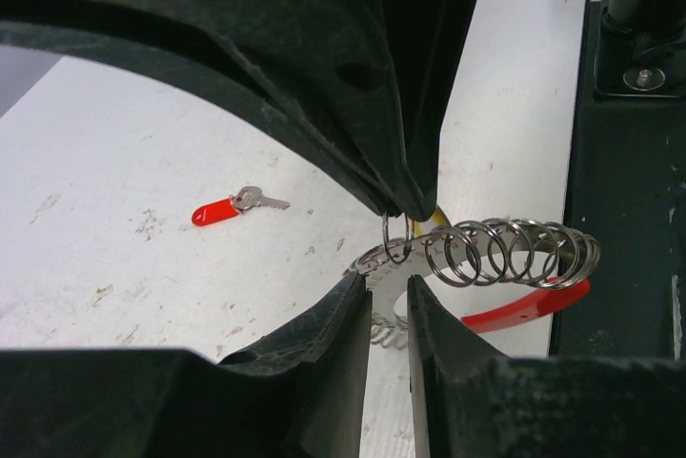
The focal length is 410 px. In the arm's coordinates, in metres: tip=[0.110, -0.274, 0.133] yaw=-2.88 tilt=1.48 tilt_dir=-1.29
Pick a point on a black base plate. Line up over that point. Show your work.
Black base plate: at (684, 286)
Going straight down, the gripper lands at: (385, 280)
Gap right in the image ≈ 0.155 m
Gap up in the image ≈ 0.043 m
Image right, in the arm's axes = (cos(yaw), sin(yaw)) = (cos(-2.88), sin(-2.88)) = (-0.966, -0.259)
Image up, in the arm's axes = (-sin(yaw), cos(yaw)) = (0.259, -0.966)
Move = gap right × image right + gap up × image up = 0.155 × (-0.966, -0.259) + 0.043 × (0.259, -0.966) = (-0.139, -0.082) m
Target = tip + move = (0.110, -0.274) + (-0.139, -0.082) = (-0.029, -0.356) m
Distance to move = √((-0.139)² + (-0.082)²) = 0.161 m
Already lined up (within 0.02 m)? 0.161 ≥ 0.02, so no
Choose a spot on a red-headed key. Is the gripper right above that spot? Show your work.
Red-headed key: at (227, 208)
Going straight down, the gripper lands at: (385, 280)
Gap right in the image ≈ -0.174 m
Gap up in the image ≈ 0.147 m
Image right, in the arm's axes = (cos(yaw), sin(yaw)) = (cos(-2.88), sin(-2.88)) = (-0.966, -0.259)
Image up, in the arm's axes = (-sin(yaw), cos(yaw)) = (0.259, -0.966)
Move = gap right × image right + gap up × image up = -0.174 × (-0.966, -0.259) + 0.147 × (0.259, -0.966) = (0.206, -0.097) m
Target = tip + move = (0.110, -0.274) + (0.206, -0.097) = (0.316, -0.371) m
Distance to move = √(0.206² + (-0.097)²) = 0.228 m
Lined up (within 0.02 m)? 0.228 ≥ 0.02, so no
